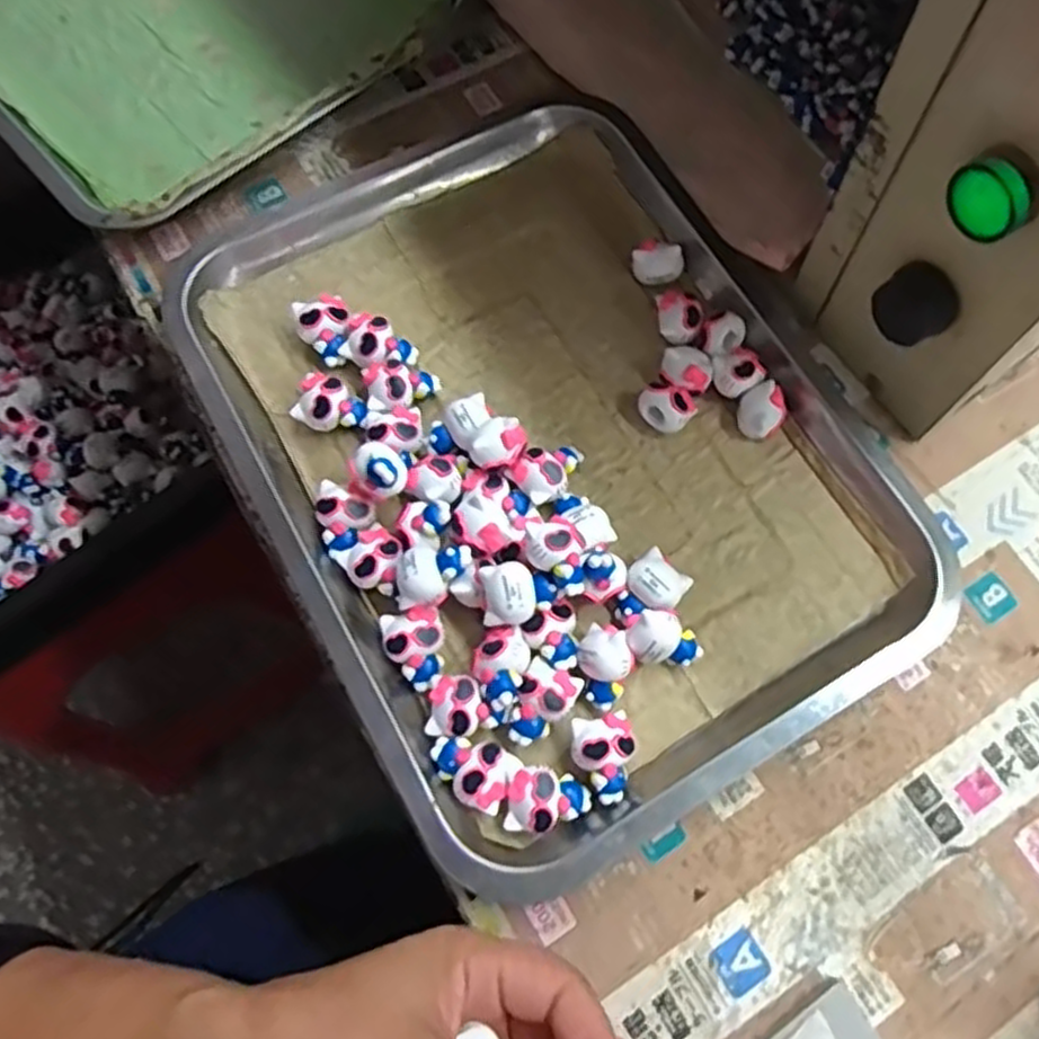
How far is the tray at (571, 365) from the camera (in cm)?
38.6
